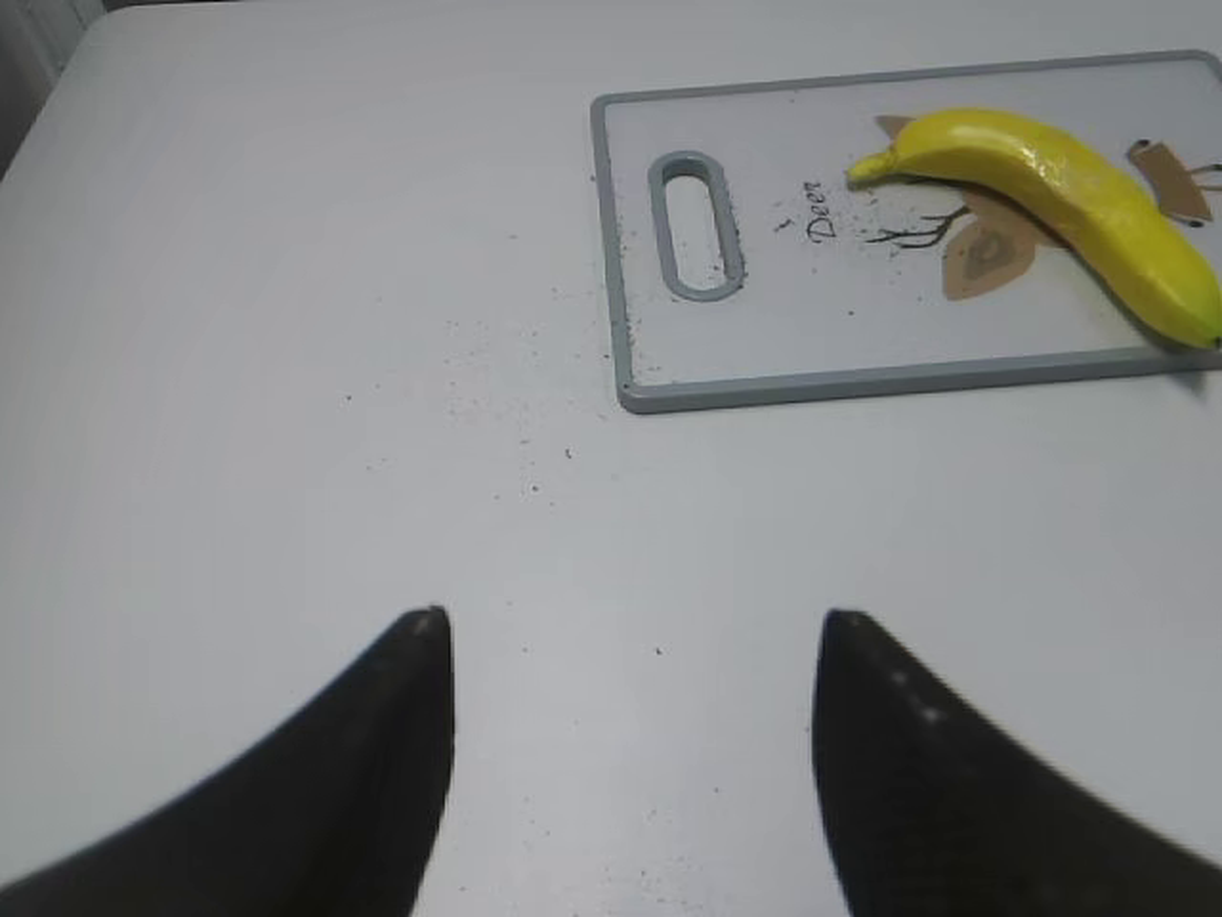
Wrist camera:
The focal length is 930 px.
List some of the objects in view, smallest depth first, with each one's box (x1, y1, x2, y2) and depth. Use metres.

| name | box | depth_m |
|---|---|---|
| yellow banana | [848, 109, 1222, 348] | 0.433 |
| white cutting board | [592, 52, 1222, 411] | 0.438 |

